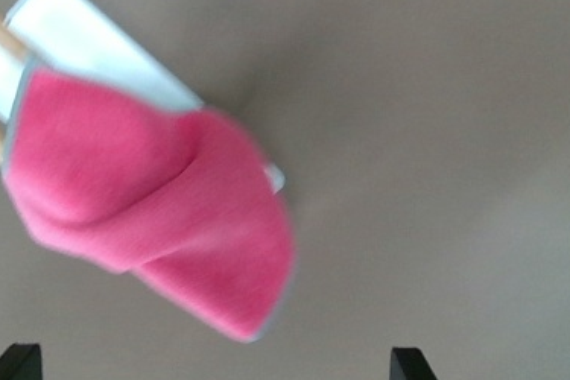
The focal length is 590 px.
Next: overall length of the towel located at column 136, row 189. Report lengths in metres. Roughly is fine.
0.19 m
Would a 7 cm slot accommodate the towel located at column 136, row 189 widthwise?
no
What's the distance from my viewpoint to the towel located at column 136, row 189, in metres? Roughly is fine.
0.33 m
